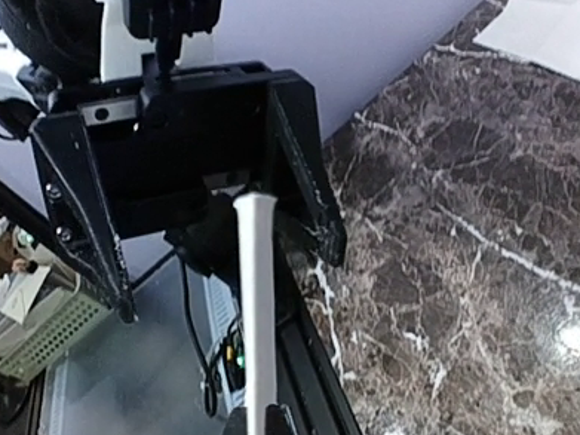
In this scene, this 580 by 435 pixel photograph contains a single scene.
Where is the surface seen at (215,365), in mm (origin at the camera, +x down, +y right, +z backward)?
(178, -87, -589)

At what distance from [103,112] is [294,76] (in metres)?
0.083

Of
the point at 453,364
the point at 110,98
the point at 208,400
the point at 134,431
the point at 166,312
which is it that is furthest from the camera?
the point at 166,312

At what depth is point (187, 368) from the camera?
0.618 meters

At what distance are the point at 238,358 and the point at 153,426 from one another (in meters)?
0.148

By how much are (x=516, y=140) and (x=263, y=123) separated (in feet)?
1.261

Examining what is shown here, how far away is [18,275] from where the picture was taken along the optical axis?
903 mm

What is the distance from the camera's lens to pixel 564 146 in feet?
1.491

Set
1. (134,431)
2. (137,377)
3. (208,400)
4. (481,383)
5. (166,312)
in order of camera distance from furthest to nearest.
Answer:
(166,312), (137,377), (134,431), (208,400), (481,383)

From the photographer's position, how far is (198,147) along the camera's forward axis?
21.8cm

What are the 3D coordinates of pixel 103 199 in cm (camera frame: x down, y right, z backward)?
(-0.5, -6.2, -16.1)

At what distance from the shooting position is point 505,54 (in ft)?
1.947

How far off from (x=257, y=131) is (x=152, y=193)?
2.15 inches

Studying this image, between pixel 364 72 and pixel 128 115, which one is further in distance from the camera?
pixel 364 72

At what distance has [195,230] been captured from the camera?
535 millimetres

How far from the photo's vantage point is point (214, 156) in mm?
226

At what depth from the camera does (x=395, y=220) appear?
55.5cm

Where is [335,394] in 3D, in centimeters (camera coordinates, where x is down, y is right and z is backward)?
(16.8, 4.5, -46.4)

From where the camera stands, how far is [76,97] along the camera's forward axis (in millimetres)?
193

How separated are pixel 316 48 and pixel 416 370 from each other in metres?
0.490

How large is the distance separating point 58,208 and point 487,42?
61.9 cm

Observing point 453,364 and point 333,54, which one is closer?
point 453,364

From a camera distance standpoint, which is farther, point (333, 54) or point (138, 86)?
point (333, 54)
